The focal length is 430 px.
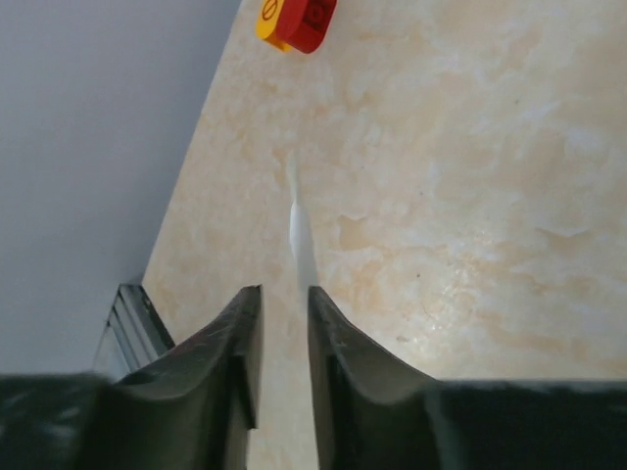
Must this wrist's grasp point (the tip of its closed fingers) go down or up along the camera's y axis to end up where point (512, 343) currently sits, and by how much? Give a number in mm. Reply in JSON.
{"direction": "down", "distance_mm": 40}

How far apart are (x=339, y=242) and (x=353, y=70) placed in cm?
14.9

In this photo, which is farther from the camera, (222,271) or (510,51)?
(222,271)

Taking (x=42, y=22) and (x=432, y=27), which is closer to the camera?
(x=432, y=27)

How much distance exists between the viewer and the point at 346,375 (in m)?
0.075

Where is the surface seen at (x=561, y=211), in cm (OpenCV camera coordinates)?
(13.5, -1.2, 23.4)

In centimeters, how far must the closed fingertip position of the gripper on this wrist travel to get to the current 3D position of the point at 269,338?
25.8

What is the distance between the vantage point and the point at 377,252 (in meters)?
0.319

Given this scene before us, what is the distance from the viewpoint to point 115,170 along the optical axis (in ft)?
1.924

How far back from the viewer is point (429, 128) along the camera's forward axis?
0.302 meters

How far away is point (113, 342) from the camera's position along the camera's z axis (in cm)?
66.4

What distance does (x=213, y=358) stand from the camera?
3.26 inches

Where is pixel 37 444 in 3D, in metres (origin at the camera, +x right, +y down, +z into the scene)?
(-0.020, 0.015, 0.029)

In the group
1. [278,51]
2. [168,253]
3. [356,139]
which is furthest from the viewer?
[168,253]

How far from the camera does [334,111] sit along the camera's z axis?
0.375 m

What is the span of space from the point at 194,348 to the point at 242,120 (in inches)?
16.76

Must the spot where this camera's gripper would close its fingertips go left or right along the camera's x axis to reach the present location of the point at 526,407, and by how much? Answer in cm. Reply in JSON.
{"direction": "right", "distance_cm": 2.7}

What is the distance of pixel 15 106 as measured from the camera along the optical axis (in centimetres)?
48.4

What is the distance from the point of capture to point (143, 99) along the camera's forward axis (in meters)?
0.567

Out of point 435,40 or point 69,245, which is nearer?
point 435,40

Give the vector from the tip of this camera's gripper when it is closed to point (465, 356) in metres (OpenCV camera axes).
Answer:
(0.103, 0.053, 0.112)

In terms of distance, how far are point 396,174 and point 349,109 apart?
83mm

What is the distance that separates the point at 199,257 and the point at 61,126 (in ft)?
0.809

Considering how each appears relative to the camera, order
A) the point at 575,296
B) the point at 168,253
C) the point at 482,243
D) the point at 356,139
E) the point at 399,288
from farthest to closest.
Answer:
the point at 168,253, the point at 356,139, the point at 399,288, the point at 482,243, the point at 575,296

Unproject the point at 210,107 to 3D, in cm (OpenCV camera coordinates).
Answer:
(-13.5, -16.6, 54.5)

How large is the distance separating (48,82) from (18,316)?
340mm

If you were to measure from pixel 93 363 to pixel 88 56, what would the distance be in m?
0.493
